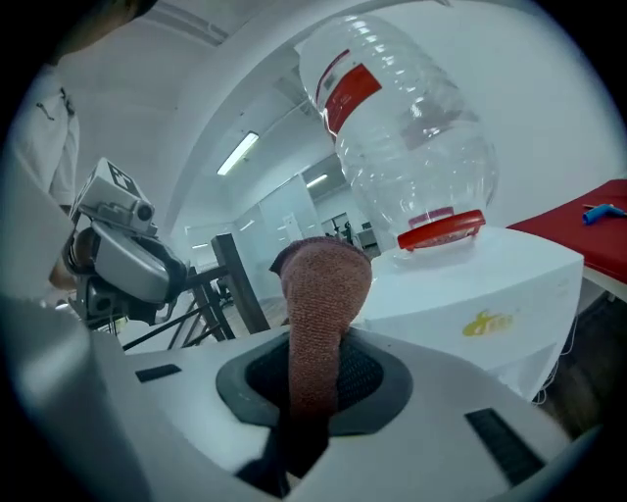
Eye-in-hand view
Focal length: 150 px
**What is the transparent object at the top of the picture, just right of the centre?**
It is a large clear plastic bottle.

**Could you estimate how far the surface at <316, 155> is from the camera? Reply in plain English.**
The camera is 2.50 m from the surface at <316, 155>.

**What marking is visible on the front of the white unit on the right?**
It bears a yellow logo.

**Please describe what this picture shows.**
A wide-angle view of a bright indoor room shows a reddish-brown fabric item in the foreground, a large clear plastic bottle upturned on a white unit, and a grey mechanical device on the left.

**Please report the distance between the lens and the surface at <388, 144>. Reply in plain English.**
0.14 m or so.

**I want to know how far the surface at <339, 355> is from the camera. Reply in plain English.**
Estimated at 0.08 m.

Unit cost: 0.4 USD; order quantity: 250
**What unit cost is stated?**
The stated unit cost is 0.4 USD.

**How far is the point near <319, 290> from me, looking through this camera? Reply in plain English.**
I'd say 0.08 m.

